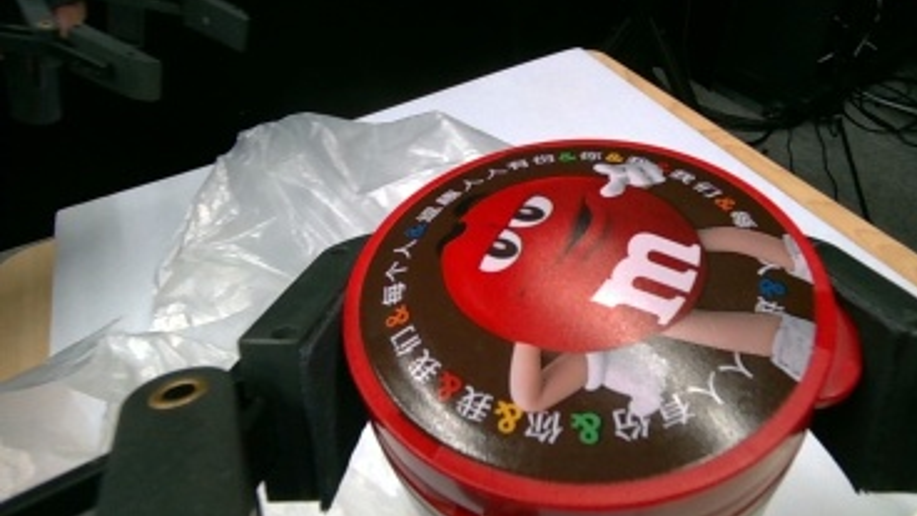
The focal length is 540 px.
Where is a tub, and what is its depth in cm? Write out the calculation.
Location: (586, 327)
Opposite edges: (345, 331), (853, 331)
Size in the image = 853 - 345 = 508 px
True size ≈ 6.7 cm
Depth = focal length × true size / size in the image = 540 × 6.7 / 508 = 7.1 cm
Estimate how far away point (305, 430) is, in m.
0.066
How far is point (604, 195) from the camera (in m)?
0.085
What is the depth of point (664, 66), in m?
1.499
